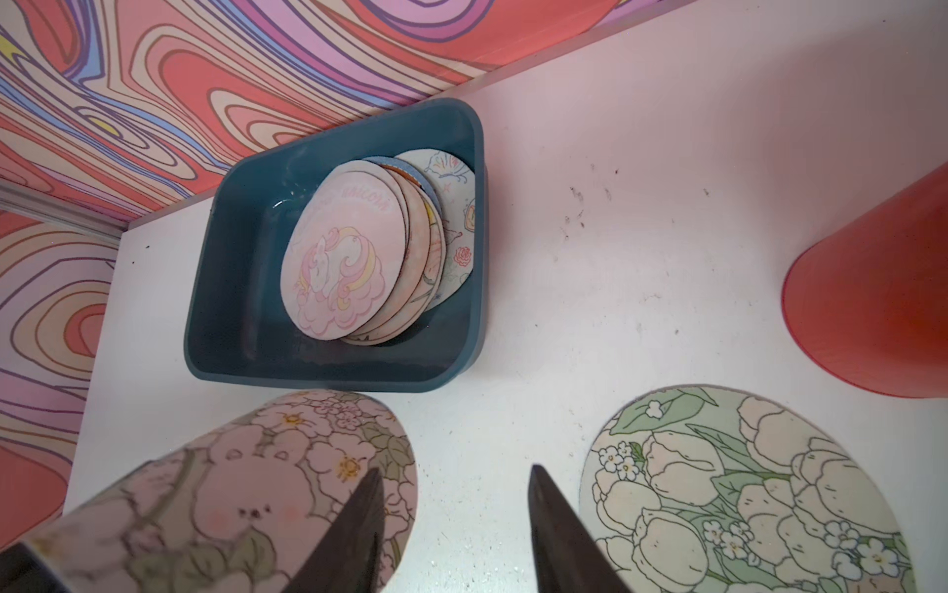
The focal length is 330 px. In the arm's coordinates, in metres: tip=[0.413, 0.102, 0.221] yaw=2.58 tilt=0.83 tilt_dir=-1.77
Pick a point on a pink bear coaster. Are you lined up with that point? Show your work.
Pink bear coaster: at (343, 256)
Going straight down, the gripper lands at: (549, 434)
Error right in the picture ≈ -0.200 m
Error up in the picture ≈ 0.164 m
Picture right, in the arm's axes = (cos(yaw), sin(yaw)) = (cos(2.58), sin(2.58)) = (-0.846, 0.533)
Picture up, in the arm's axes = (-sin(yaw), cos(yaw)) = (-0.533, -0.846)
Move = error right × picture right + error up × picture up = -0.200 × (-0.846, 0.533) + 0.164 × (-0.533, -0.846) = (0.082, -0.245) m
Goal = tip + move = (0.413, 0.102) + (0.082, -0.245) = (0.495, -0.143) m
Distance to move = √(0.082² + (-0.245)²) = 0.258 m
Lined up (within 0.02 m)? 0.258 ≥ 0.02, so no
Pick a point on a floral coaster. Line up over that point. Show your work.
Floral coaster: at (726, 499)
Going straight down, the gripper lands at: (549, 434)
Error right in the picture ≈ 0.117 m
Error up in the picture ≈ -0.035 m
Picture right, in the arm's axes = (cos(yaw), sin(yaw)) = (cos(2.58), sin(2.58)) = (-0.846, 0.533)
Picture up, in the arm's axes = (-sin(yaw), cos(yaw)) = (-0.533, -0.846)
Move = error right × picture right + error up × picture up = 0.117 × (-0.846, 0.533) + (-0.035) × (-0.533, -0.846) = (-0.080, 0.092) m
Goal = tip + move = (0.413, 0.102) + (-0.080, 0.092) = (0.333, 0.194) m
Distance to move = √((-0.080)² + 0.092²) = 0.122 m
Lined up before moving (within 0.02 m)? 0.122 ≥ 0.02, so no
